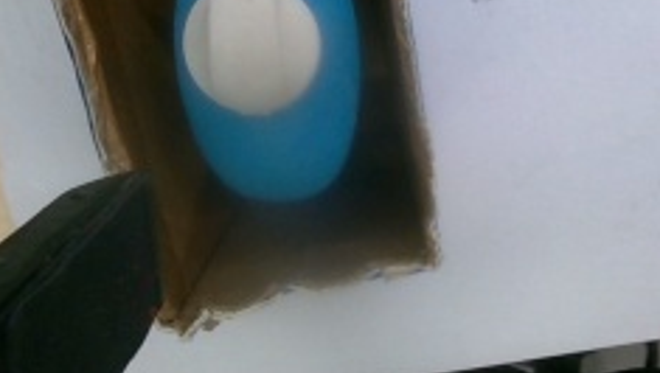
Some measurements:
Query: The spot at (341, 351) to the spot at (391, 273), how far (centimetres)? Format: JSON
Result: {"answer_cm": 21}
Query: What is the distance between the camera and the spot at (459, 349) (centimetres)? Format: JSON
Result: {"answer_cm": 38}
Query: Who is nearer to the camera, the spot at (405, 279) or the spot at (391, 273)? Format: JSON
Result: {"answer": "spot at (391, 273)"}
Query: How far from the camera would you say the spot at (546, 318) is (centimetres)? Format: JSON
Result: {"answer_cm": 37}
